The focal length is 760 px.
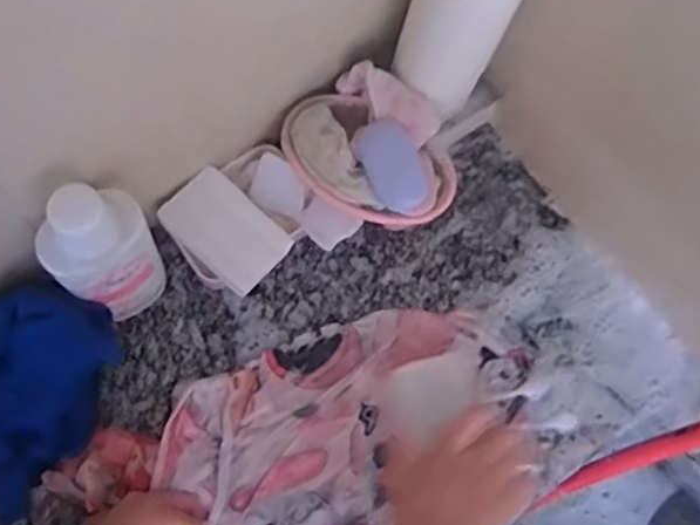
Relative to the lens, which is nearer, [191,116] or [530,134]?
[191,116]

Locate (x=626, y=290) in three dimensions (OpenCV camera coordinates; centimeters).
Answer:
(25.2, 2.6, 73.2)

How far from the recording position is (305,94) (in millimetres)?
668

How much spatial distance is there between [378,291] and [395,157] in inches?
5.13

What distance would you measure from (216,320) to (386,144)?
0.716ft

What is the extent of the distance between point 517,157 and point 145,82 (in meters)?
0.392

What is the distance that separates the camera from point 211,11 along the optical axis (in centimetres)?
50.1

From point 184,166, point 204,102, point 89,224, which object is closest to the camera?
point 89,224

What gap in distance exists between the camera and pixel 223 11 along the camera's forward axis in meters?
0.507

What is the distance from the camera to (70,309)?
569 mm

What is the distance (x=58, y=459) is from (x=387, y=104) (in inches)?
16.28

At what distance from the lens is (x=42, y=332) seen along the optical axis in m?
0.557

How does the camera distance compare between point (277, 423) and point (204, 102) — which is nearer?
point (204, 102)

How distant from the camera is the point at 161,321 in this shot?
67.8cm

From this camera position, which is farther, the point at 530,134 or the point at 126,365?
the point at 530,134

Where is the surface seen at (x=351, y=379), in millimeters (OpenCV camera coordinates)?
(0, 104, 680)

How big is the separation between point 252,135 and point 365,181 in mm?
108

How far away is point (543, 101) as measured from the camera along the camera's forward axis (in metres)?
0.708

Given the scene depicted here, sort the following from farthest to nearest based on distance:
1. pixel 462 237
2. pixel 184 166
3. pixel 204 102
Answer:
pixel 462 237
pixel 184 166
pixel 204 102

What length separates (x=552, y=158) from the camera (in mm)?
741

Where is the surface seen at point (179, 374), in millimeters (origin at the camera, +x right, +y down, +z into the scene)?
(-153, 101, 670)

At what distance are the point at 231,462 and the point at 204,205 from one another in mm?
223

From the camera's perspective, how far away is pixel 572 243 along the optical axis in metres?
0.744
